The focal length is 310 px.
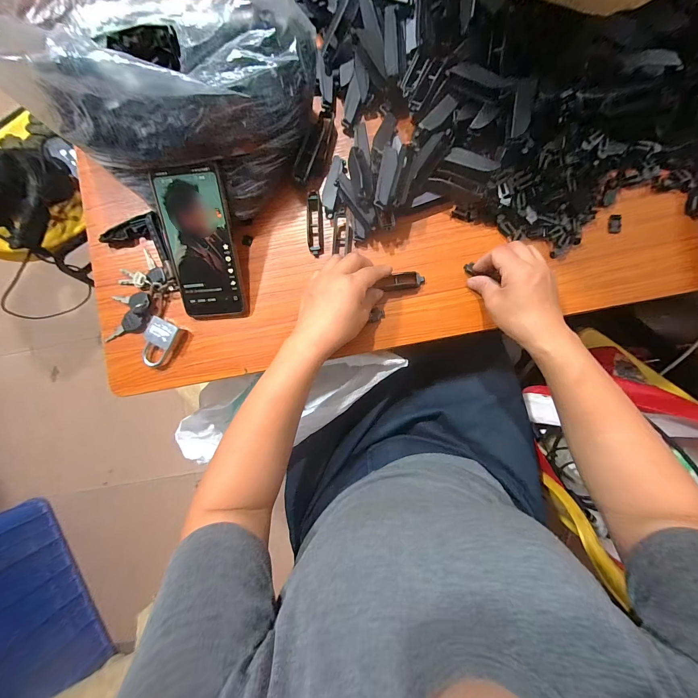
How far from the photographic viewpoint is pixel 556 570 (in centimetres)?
20.1

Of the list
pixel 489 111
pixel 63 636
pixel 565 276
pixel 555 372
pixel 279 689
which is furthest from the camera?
pixel 63 636

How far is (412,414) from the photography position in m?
0.44

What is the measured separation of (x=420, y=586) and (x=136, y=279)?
1.472ft

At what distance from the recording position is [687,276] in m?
0.36

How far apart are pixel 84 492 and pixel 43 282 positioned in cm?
69.8

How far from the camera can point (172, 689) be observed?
169 millimetres

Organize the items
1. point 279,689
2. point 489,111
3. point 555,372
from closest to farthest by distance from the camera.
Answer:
point 279,689 → point 555,372 → point 489,111

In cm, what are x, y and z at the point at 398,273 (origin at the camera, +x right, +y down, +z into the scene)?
(6.0, -9.1, 37.5)

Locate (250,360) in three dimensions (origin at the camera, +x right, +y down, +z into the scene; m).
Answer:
(-0.125, 0.014, 0.396)

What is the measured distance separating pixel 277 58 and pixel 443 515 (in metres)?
0.43

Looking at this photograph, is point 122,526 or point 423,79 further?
point 122,526

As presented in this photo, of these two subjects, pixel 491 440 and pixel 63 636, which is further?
pixel 63 636

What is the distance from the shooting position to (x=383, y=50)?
0.35 metres

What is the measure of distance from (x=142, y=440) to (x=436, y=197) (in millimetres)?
1253

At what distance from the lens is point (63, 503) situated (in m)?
1.04

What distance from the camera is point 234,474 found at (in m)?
0.30

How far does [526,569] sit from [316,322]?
25.3 cm

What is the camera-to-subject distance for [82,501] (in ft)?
3.40

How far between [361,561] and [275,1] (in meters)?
0.50

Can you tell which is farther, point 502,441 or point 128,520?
point 128,520

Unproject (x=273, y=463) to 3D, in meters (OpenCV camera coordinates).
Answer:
(-0.076, 0.115, 0.313)

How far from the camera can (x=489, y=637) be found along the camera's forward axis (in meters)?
0.17
